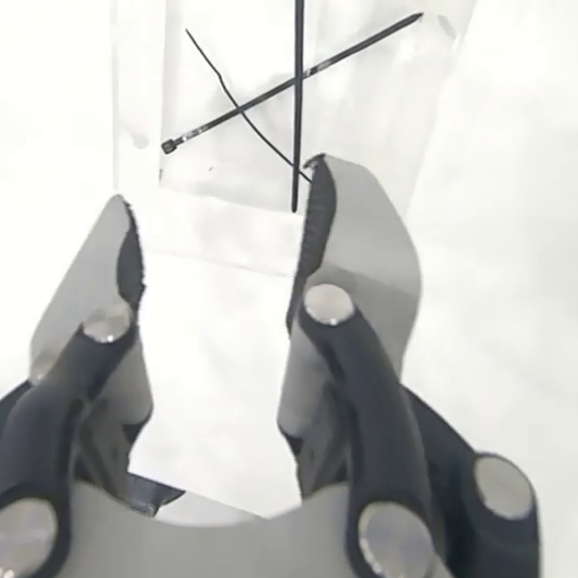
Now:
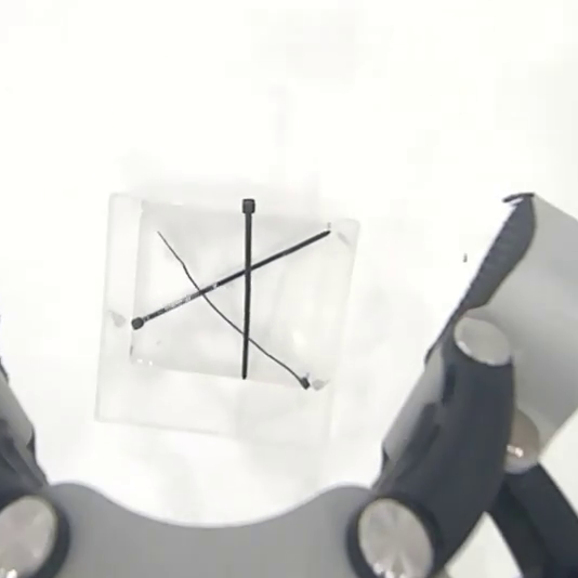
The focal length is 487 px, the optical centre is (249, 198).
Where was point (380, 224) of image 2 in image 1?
[494, 3]
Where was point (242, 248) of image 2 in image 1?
[296, 45]
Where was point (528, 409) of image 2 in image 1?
moved
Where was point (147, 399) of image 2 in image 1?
[189, 233]
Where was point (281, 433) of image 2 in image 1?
hidden
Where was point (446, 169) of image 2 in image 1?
out of view
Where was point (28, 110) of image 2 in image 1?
out of view
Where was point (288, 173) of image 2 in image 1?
out of view
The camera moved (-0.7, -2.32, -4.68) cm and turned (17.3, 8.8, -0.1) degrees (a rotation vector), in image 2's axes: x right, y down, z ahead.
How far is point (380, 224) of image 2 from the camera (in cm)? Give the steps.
Match in image 1: (494, 3)
Lens distortion: small
Corrected for the turn = (494, 3) rotated by (-17.3, -8.8, 0.1) degrees = (394, 166)
Shift in y = 166 - 224 = -58 px
Pixels from centre = 166 - 198 = -32 px
Depth = (focal length × move down - pixels from centre × move ahead) / shift = (487 × (-2.32) - (-32) × (-4.68)) / (-58) = (-1129.84 - 149.76) / (-58) = -1279.6 / (-58) = 22.1 cm
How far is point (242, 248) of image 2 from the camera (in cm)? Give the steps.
Match in image 1: (296, 45)
Lens distortion: small
Corrected for the turn = (296, 45) rotated by (-17.3, -8.8, 0.1) degrees = (220, 197)
Shift in y = 197 - 248 = -51 px
Pixels from centre = 197 - 198 = -1 px
Depth = (focal length × move down - pixels from centre × move ahead) / shift = (487 × (-2.32) - (-1) × (-4.68)) / (-51) = (-1129.84 - 4.68) / (-51) = -1134.52 / (-51) = 22.2 cm
